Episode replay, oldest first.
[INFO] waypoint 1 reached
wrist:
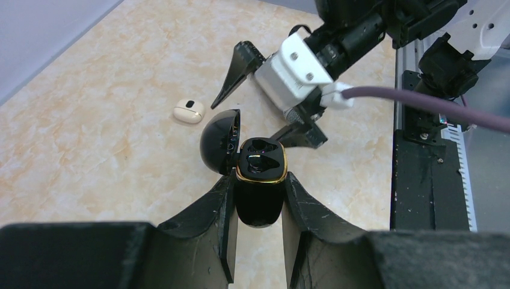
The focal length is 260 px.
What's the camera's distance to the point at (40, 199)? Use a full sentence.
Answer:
The estimated depth of the point at (40, 199) from the camera is 38.3 centimetres.
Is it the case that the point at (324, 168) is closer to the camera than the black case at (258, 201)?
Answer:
No.
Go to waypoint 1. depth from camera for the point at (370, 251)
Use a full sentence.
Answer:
The picture puts the point at (370, 251) at a depth of 3.2 centimetres.
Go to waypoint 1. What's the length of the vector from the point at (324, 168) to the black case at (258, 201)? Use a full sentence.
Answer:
The Euclidean distance from the point at (324, 168) to the black case at (258, 201) measures 35.2 centimetres.
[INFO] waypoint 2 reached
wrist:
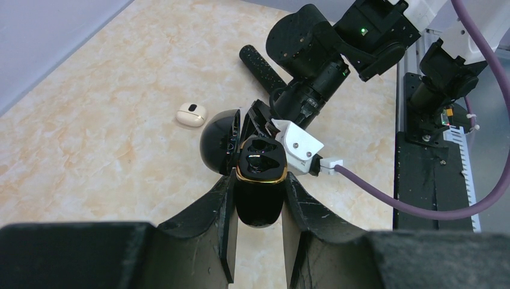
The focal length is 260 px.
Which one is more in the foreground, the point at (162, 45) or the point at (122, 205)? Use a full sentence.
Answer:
Comparing how far the point at (162, 45) and the point at (122, 205) are from the camera, the nearer is the point at (122, 205).
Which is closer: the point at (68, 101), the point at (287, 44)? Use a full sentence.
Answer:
Between the point at (68, 101) and the point at (287, 44), the one closer to the camera is the point at (287, 44).
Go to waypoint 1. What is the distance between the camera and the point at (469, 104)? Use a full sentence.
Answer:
Along the camera's viewing axis, the point at (469, 104) is 55.8 centimetres out.
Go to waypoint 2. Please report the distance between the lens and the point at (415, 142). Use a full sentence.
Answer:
The camera is separated from the point at (415, 142) by 48.5 centimetres.
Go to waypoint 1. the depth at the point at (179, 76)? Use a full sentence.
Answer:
From the lens, the point at (179, 76) is about 53.9 centimetres away.
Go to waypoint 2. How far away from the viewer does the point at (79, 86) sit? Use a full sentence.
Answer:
The distance between the lens and the point at (79, 86) is 51.9 centimetres.
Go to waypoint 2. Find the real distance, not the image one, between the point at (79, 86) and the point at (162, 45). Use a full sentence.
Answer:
The distance from the point at (79, 86) to the point at (162, 45) is 19.8 centimetres.
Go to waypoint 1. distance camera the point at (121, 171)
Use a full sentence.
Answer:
The camera sees the point at (121, 171) at a depth of 41.8 centimetres.
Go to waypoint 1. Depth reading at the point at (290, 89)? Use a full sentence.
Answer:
The range from the camera to the point at (290, 89) is 20.6 centimetres.
